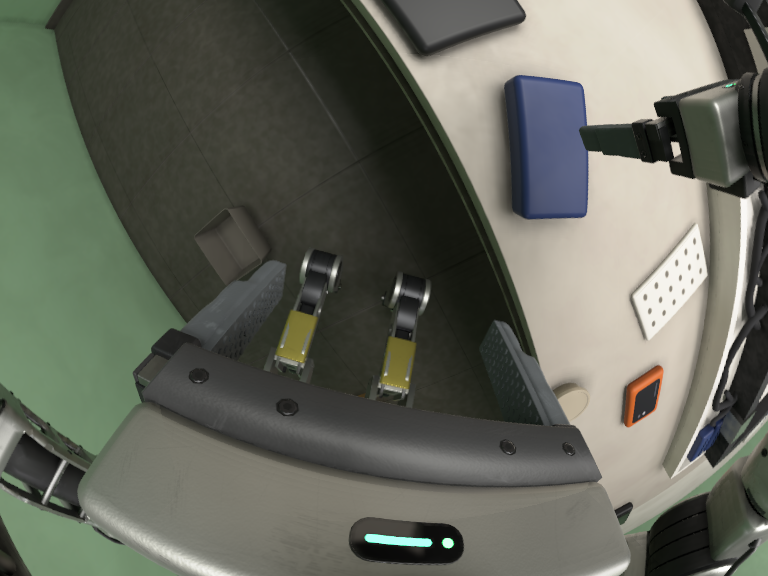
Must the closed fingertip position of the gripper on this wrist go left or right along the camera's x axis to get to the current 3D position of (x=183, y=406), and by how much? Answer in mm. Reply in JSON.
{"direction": "left", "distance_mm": 41}

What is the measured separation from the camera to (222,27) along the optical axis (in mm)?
785

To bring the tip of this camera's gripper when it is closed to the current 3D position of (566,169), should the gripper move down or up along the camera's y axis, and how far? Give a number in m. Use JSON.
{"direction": "up", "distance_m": 0.154}

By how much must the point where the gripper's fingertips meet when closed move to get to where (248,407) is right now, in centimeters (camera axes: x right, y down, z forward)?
(-2.9, 1.3, -10.1)

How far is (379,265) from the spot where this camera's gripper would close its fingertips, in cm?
107.7

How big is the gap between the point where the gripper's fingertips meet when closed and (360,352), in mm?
1305

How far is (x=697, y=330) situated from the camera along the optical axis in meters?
0.440

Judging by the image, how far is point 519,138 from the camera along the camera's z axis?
0.292 m

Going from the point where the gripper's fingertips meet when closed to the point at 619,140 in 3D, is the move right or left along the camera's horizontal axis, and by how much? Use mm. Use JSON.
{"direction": "right", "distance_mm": 152}

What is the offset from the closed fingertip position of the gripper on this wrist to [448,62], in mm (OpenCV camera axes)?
(78, -291, 140)

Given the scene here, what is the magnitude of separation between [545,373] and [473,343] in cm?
89.8

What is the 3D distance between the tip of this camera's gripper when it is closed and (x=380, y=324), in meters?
1.202

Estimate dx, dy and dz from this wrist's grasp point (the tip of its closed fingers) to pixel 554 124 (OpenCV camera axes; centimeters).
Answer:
(19.7, -20.2, 12.1)

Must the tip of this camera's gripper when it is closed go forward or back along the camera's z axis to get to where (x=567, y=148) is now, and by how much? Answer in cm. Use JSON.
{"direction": "forward", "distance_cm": 13.2}

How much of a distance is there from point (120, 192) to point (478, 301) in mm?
1912

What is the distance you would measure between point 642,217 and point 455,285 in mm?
909

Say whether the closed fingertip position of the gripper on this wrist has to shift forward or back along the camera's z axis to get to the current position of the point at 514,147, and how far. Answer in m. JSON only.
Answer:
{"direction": "forward", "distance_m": 0.159}

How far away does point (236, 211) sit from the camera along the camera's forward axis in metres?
1.045

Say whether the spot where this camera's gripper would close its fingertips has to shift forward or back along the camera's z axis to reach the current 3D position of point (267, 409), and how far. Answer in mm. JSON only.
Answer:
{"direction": "back", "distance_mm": 99}

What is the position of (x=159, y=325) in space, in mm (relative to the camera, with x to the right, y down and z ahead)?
(-1152, 192, 1226)
